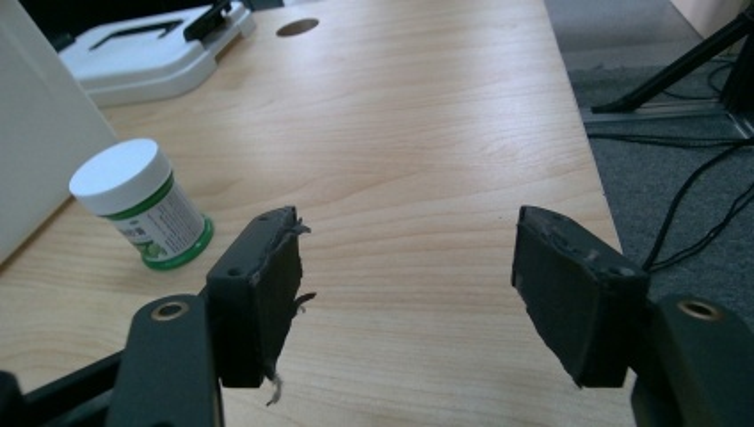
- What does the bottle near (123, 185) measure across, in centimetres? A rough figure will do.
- 3 centimetres
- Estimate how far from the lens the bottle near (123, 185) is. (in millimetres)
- 164 millimetres
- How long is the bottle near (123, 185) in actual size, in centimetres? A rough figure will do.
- 7 centimetres
